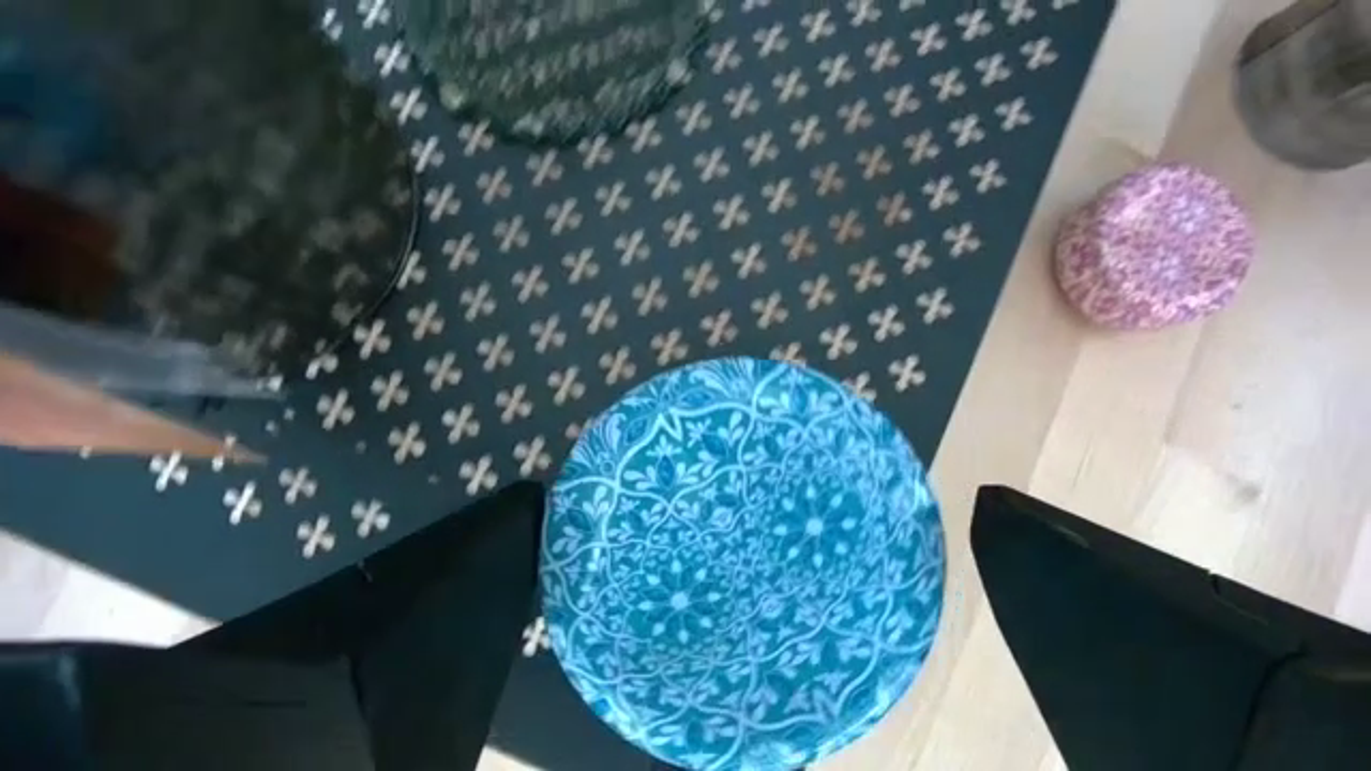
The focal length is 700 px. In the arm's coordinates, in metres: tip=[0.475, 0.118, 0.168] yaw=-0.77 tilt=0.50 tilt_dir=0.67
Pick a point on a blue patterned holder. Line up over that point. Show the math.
Blue patterned holder: at (740, 562)
Where the gripper would land: (755, 513)
Gap right in the picture ≈ -0.004 m
Gap up in the picture ≈ -0.007 m
Picture right, in the arm's axes = (cos(yaw), sin(yaw)) = (cos(-0.77), sin(-0.77)) = (0.718, -0.696)
Picture up, in the arm's axes = (-sin(yaw), cos(yaw)) = (0.696, 0.718)
Move = gap right * picture right + gap up * picture up = -0.004 * (0.718, -0.696) + (-0.007) * (0.696, 0.718) = (-0.008, -0.002) m
New position = tip + move = (0.475, 0.118) + (-0.008, -0.002) = (0.467, 0.116) m
Distance to move = sqrt((-0.008)^2 + (-0.002)^2) = 0.008 m
Lined up before moving (within 0.02 m)? 0.008 < 0.02, so yes
